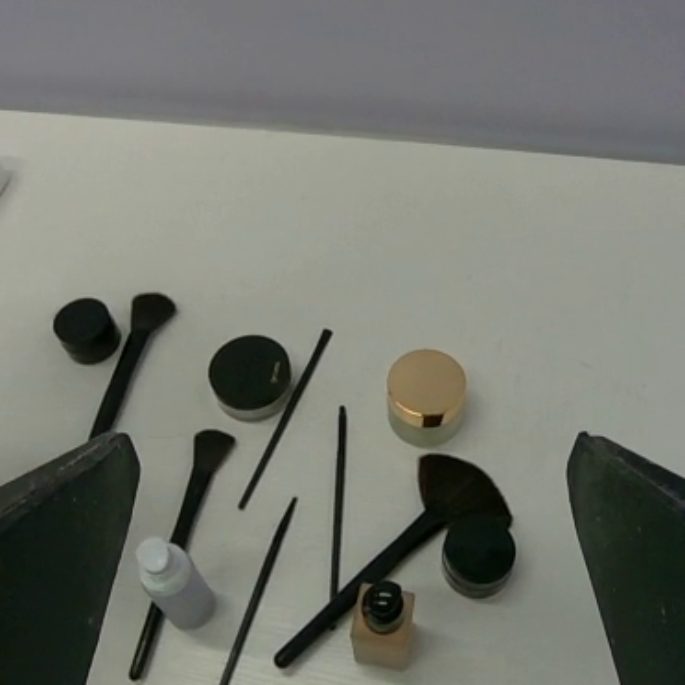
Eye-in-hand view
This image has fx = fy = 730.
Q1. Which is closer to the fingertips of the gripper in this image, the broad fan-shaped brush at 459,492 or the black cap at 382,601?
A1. The black cap

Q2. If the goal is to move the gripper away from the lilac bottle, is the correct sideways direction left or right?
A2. Right

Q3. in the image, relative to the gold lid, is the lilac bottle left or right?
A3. Left

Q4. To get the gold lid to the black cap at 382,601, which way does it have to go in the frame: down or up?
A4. Down

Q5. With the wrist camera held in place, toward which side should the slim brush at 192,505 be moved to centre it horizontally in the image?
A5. Right

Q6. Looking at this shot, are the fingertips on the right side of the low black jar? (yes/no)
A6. No

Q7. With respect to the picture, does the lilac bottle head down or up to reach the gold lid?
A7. Up

